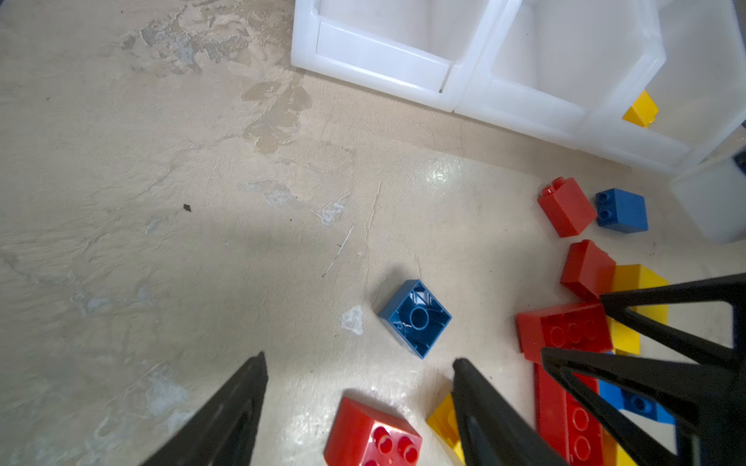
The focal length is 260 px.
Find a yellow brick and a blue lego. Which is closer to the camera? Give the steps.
Yellow brick: at (441, 421), depth ≈ 17.0 cm
Blue lego: at (620, 206), depth ≈ 24.0 cm
Compare the depths: 17.0 < 24.0
Closer: yellow brick
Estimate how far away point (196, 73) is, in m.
0.18
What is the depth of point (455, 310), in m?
0.20
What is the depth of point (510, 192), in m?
0.23
